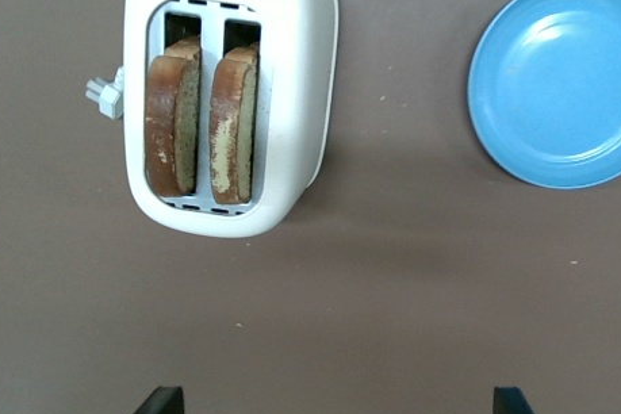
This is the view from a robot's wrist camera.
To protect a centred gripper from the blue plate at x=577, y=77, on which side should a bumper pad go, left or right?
right
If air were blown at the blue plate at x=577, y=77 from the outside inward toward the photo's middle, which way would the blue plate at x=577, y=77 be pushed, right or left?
left
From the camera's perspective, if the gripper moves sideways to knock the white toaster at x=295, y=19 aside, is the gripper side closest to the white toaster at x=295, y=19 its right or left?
left
